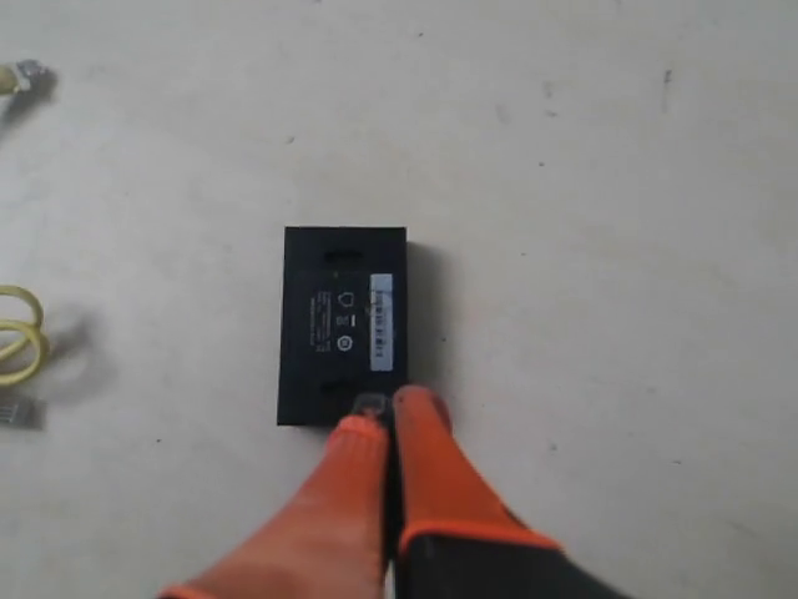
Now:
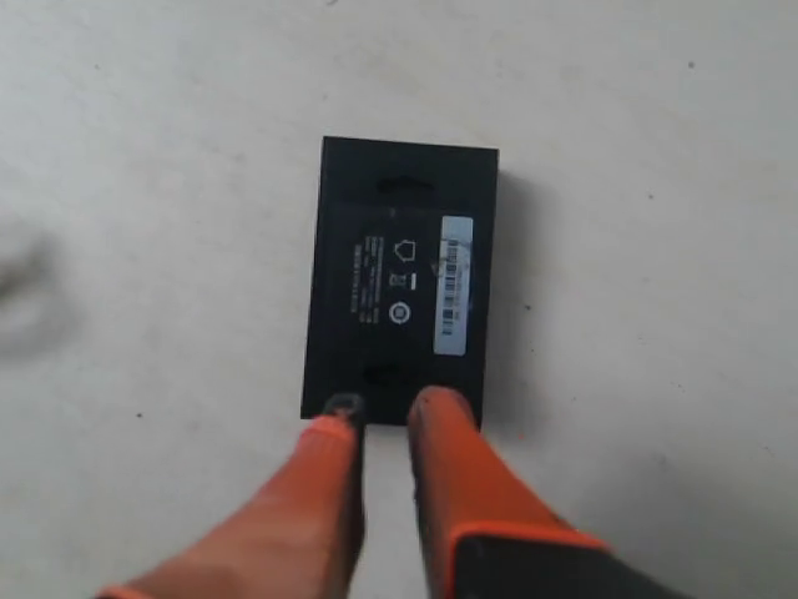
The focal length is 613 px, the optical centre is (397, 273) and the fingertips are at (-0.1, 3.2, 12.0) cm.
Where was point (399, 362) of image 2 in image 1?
[346, 378]
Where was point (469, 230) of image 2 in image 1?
[389, 282]
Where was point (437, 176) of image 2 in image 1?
[364, 248]
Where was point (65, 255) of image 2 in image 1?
[104, 326]
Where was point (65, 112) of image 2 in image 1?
[102, 223]
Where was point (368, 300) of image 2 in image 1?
[322, 335]
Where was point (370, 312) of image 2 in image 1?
[324, 344]
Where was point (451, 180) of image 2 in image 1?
[375, 249]
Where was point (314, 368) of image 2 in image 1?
[285, 388]
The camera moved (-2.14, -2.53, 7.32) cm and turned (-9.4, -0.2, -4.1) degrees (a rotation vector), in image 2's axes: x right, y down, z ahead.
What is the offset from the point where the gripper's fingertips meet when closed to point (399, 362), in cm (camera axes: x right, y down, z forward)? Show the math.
Match in image 1: (346, 378)
Lens distortion: small
Corrected for the turn = (346, 378) rotated by (9.4, 0.2, 4.1) degrees = (345, 273)
Parallax in y = 273 − 362 = -89 px
Pixels from centre = 273 − 273 = 0 px
Depth = (focal length × move down − pixels from centre × move ahead) / parallax = (613 × (-2.53) − 0 × 7.32) / (-89) = (-1550.89 − 0) / (-89) = -1550.89 / (-89) = 17.4 cm
Right of the camera = (x − centre x) × depth / focal length = (399 − 397) × 17.4 / 613 = 0.1 cm
Down from the camera = (y − centre y) × depth / focal length = (362 − 273) × 17.4 / 613 = 2.5 cm
Offset = (right, down, depth) − fingertips = (0.1, 2.5, 17.4) − (-0.1, 3.2, 12.0) = (0.2, -0.7, 5.4) cm
Between the fingers? no
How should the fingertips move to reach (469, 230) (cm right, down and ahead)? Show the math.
Match in image 1: (389, 282)
Lens distortion: small
Corrected for the turn = (389, 282) rotated by (9.4, 0.2, 4.1) degrees = (394, 180)
Parallax in x = 394 − 469 = -75 px
Pixels from centre = 394 − 397 = -3 px
Depth = (focal length × move right − pixels from centre × move ahead) / parallax = (613 × (-2.14) − (-3) × 7.32) / (-75) = (-1311.82 − (-21.96)) / (-75) = -1289.86 / (-75) = 17.2 cm
Right of the camera = (x − centre x) × depth / focal length = (469 − 397) × 17.2 / 613 = 2.0 cm
Down from the camera = (y − centre y) × depth / focal length = (230 − 273) × 17.2 / 613 = -1.2 cm
Offset = (right, down, depth) − fingertips = (2.0, -1.2, 17.2) − (-0.1, 3.2, 12.0) = (2.1, -4.4, 5.2) cm
Between the fingers? no
